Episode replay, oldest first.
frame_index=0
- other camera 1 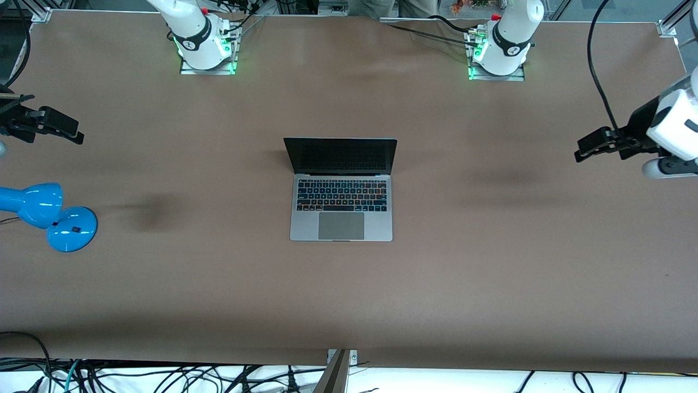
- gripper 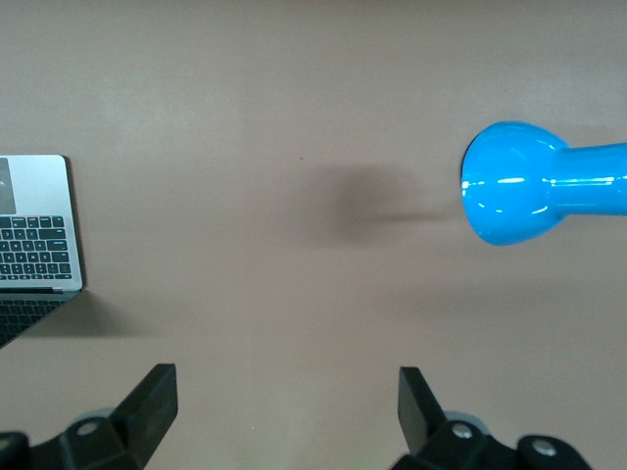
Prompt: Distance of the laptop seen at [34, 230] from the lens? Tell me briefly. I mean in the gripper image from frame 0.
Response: Somewhere near 581 millimetres.

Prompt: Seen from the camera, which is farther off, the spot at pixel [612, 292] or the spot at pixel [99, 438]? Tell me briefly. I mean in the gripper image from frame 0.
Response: The spot at pixel [612, 292] is more distant.

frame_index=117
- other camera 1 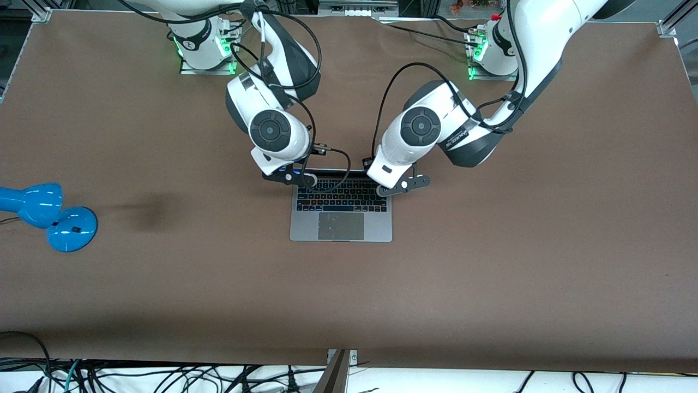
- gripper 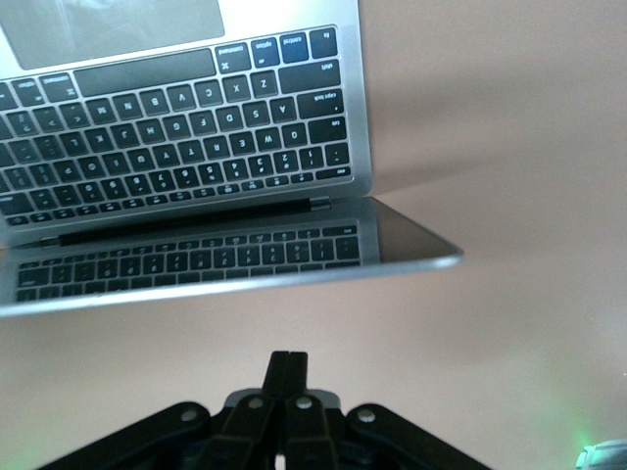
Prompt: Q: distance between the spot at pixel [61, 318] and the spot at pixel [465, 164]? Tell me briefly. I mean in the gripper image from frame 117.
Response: About 381 millimetres.

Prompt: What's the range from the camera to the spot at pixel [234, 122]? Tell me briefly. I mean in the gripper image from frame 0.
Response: Maybe 559 millimetres.

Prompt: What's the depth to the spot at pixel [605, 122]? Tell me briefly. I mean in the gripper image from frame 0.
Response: Estimated at 556 millimetres.

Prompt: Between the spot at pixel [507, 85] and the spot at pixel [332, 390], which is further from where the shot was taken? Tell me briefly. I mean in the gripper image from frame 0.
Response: The spot at pixel [332, 390] lies farther out.

